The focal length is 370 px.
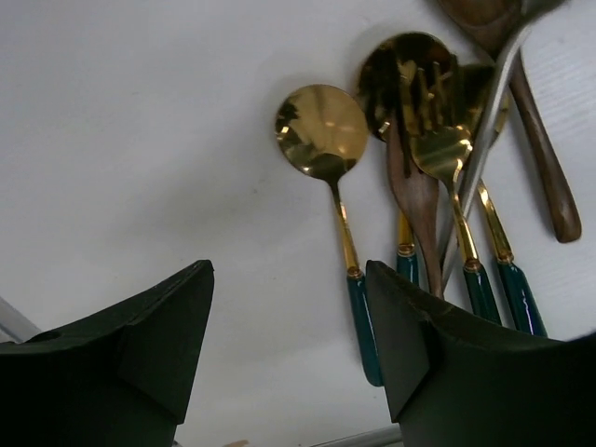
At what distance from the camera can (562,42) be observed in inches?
5.49

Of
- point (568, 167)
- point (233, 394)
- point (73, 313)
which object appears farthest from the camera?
point (233, 394)

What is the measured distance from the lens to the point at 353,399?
26.0 centimetres

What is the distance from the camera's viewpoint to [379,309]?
0.397 ft

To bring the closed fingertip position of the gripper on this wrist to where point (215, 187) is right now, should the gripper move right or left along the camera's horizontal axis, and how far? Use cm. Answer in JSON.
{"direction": "left", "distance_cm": 3.7}

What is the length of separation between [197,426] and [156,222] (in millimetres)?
192

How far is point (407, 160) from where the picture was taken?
0.16m

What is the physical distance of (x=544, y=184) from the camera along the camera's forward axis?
166mm

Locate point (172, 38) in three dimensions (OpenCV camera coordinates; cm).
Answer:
(-5.4, -8.0, 15.2)

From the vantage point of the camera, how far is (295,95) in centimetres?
15.1

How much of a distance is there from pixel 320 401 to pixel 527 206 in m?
0.19

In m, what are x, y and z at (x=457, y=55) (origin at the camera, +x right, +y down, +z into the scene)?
(0.063, -0.069, 0.145)

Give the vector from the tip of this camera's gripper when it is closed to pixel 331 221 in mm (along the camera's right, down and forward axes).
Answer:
(22, -20, 40)

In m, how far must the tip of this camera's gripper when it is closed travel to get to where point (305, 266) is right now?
0.06

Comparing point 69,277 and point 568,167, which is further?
point 69,277

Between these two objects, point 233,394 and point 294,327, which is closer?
point 294,327

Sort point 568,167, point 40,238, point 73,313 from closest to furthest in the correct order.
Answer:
point 568,167
point 40,238
point 73,313

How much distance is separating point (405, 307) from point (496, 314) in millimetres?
134

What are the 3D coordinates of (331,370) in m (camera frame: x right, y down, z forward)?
(0.021, 0.096, 0.246)

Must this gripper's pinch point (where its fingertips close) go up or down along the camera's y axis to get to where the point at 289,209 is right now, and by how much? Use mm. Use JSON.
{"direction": "up", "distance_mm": 26}

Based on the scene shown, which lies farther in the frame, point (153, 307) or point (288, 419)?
point (288, 419)

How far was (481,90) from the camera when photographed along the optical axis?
0.14 metres

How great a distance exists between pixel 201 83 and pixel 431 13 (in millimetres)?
98

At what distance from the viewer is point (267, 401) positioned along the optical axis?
0.888 ft

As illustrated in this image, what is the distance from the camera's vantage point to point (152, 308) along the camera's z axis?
0.305 ft

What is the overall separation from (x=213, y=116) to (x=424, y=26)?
96 millimetres

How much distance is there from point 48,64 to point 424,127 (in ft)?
0.55
